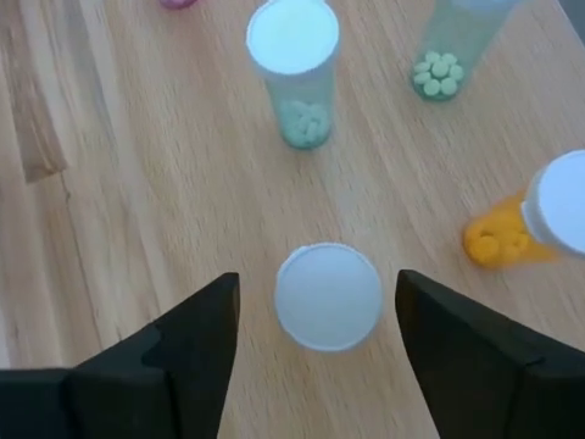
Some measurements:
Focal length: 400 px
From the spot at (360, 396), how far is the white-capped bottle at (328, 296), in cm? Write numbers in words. Seven centimetres
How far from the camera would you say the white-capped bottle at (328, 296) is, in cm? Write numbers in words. Ten centimetres
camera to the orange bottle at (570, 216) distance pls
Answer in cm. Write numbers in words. Ten centimetres
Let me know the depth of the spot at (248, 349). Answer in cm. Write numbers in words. Sixteen centimetres
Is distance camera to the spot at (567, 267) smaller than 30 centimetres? Yes
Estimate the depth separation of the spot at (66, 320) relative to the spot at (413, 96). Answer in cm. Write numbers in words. Fourteen centimetres
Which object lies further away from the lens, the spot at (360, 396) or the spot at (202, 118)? The spot at (202, 118)
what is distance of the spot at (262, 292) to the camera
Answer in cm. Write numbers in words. Sixteen centimetres
